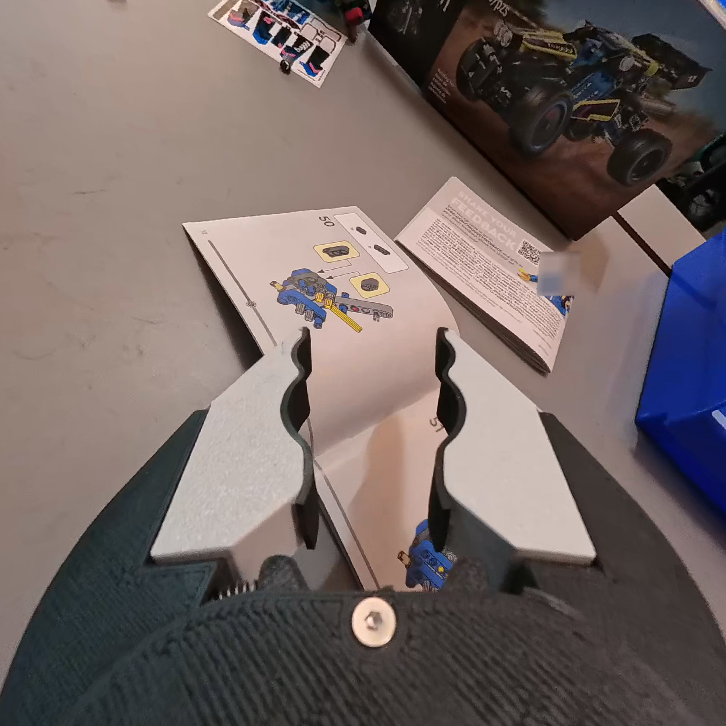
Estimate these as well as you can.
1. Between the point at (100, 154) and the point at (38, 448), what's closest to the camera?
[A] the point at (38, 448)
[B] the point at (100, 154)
A
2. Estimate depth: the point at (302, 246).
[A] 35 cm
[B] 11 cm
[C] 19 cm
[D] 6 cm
C
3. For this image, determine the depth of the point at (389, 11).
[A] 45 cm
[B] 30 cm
B
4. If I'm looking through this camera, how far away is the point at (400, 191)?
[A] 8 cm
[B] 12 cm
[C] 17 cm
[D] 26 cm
D
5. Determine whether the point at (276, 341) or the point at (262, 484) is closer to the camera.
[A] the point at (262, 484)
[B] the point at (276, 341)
A
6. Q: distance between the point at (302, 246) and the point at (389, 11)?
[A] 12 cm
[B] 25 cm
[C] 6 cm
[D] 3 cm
B
